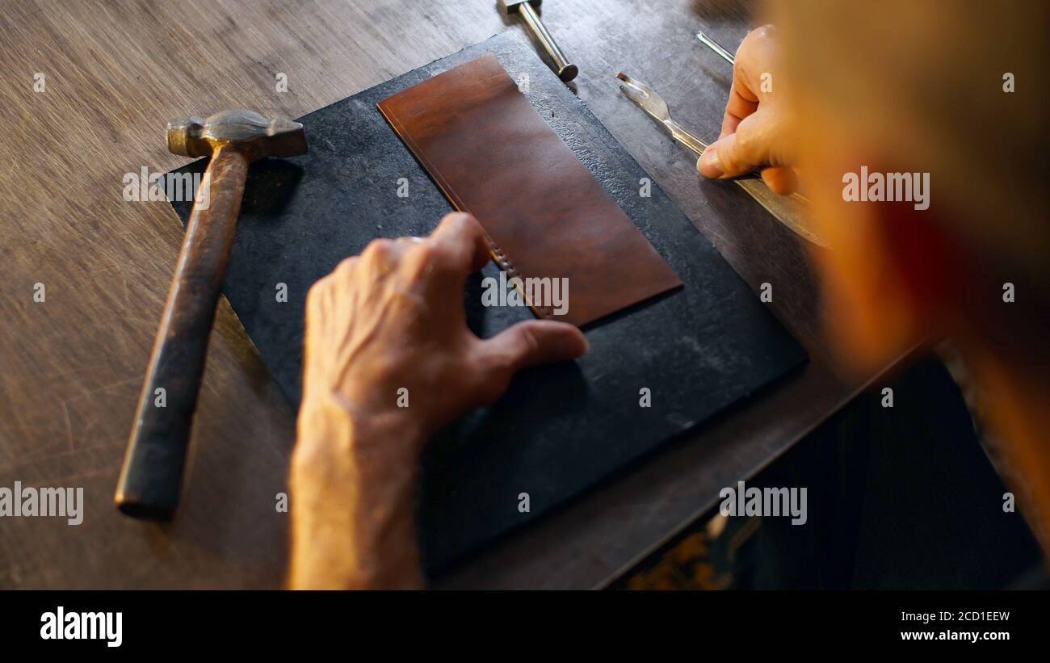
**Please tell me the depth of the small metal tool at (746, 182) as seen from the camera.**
82.7 centimeters

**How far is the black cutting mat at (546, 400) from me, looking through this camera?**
71.1 centimeters

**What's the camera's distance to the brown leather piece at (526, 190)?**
80.1 centimeters

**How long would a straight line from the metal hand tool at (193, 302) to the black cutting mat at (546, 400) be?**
22.9 centimeters

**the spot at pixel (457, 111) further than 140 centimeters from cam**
no

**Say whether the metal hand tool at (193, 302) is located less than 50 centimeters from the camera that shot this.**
no

